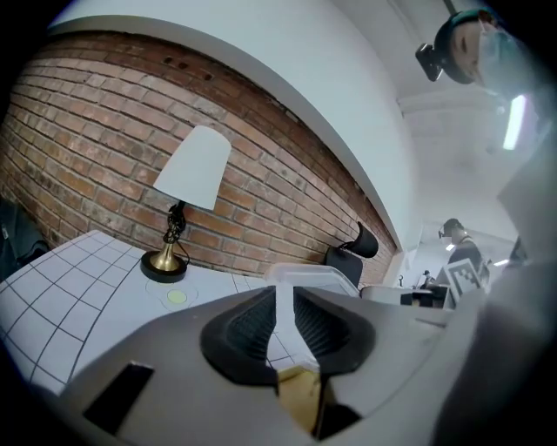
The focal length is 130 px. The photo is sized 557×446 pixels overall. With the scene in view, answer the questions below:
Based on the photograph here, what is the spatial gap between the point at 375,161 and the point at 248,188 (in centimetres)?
76.6

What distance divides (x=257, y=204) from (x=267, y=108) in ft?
1.304

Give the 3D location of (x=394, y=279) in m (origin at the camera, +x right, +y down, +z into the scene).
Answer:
(1.993, 0.988, 1.761)

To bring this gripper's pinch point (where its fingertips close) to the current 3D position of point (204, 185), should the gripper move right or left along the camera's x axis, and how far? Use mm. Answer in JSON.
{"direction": "left", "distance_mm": 178}

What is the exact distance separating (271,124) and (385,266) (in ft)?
7.820

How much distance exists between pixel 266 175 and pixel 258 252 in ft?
1.030

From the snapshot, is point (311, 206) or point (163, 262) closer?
point (163, 262)

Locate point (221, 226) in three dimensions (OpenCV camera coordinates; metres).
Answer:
(-0.209, 0.012, 0.445)

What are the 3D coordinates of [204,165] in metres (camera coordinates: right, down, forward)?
(-0.168, -0.126, 0.255)

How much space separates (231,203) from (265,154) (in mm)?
228

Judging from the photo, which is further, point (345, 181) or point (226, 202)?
point (345, 181)

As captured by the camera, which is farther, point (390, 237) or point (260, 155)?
point (390, 237)

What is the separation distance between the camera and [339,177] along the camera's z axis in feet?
2.348

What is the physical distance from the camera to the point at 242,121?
0.403 metres

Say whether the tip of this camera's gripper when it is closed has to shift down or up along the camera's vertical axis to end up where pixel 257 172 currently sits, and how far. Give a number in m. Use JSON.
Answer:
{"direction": "up", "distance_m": 0.241}

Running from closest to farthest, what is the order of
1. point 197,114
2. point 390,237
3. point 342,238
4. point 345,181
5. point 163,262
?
point 163,262
point 197,114
point 345,181
point 342,238
point 390,237

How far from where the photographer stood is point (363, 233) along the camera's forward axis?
24.71 inches

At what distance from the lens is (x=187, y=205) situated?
37.5 cm

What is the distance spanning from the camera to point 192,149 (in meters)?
0.234

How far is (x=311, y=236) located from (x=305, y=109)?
580 mm

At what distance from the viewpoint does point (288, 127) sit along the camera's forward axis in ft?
1.625

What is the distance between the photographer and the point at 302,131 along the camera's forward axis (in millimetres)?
532

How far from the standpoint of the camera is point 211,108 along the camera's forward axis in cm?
34.0

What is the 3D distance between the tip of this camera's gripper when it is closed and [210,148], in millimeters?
312

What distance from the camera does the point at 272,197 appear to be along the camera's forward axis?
52.6cm

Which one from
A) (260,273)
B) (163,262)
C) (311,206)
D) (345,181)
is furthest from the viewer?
(345,181)

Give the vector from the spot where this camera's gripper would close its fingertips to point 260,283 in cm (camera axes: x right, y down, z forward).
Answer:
(-8.6, 19.0, 38.5)
